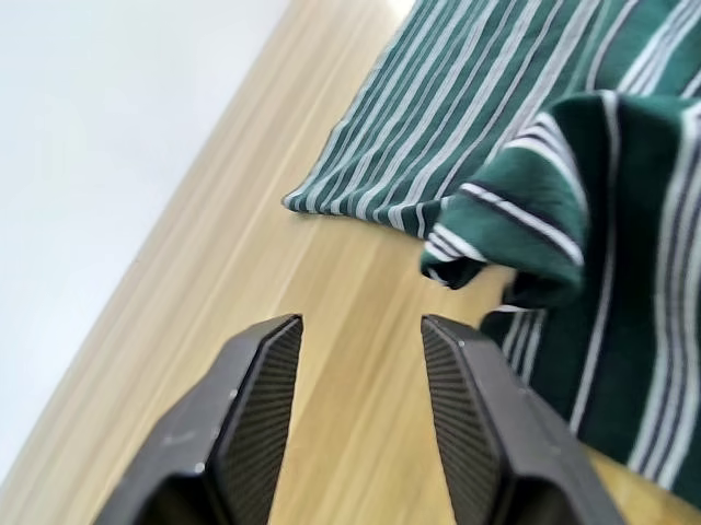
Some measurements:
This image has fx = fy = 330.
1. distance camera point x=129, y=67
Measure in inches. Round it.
Roughly 21in.
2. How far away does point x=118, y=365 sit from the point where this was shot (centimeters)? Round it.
Maybe 41cm.
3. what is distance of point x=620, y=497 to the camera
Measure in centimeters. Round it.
9cm.
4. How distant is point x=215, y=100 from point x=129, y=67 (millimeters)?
I get 137mm.
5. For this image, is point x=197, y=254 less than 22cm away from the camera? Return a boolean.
False
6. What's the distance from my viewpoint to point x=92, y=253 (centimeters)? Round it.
Somewhere near 57cm.
